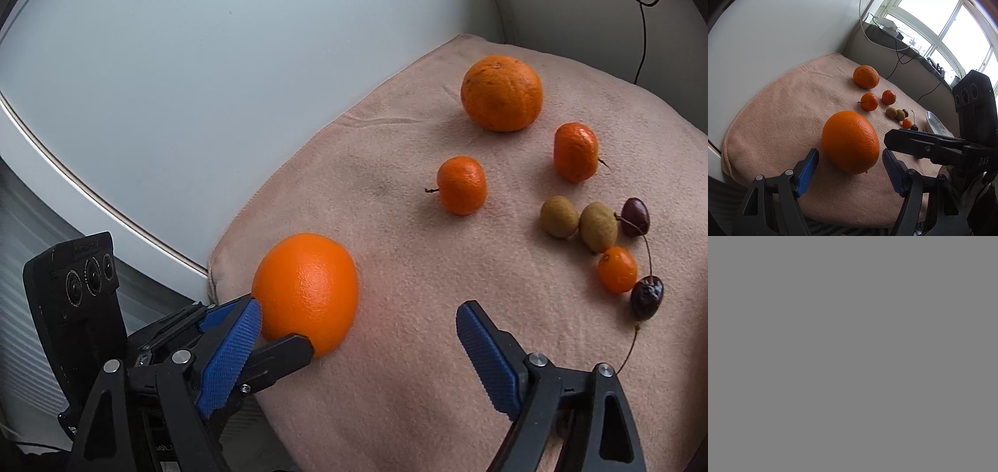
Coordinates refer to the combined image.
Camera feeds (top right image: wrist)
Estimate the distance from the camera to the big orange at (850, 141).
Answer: Seen from the camera, the big orange at (850, 141) lies at a depth of 99 millimeters.
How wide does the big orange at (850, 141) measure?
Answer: Width-wise, the big orange at (850, 141) comes in at 69 millimeters.
